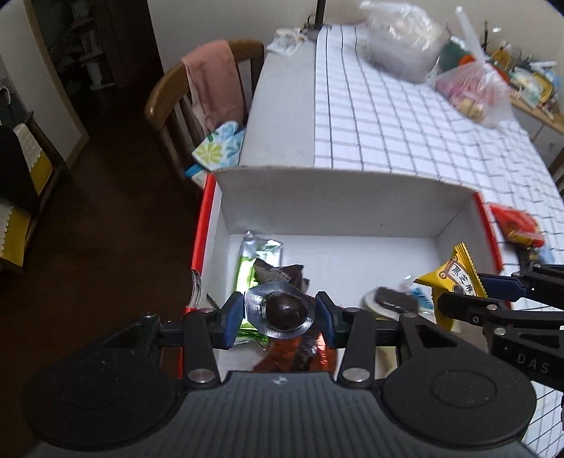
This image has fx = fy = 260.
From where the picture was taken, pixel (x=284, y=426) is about 4.4 centimeters away.
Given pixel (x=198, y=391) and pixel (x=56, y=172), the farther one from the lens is pixel (x=56, y=172).
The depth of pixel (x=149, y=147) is 141.8 centimeters.
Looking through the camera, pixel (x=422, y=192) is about 23.7 centimeters away.
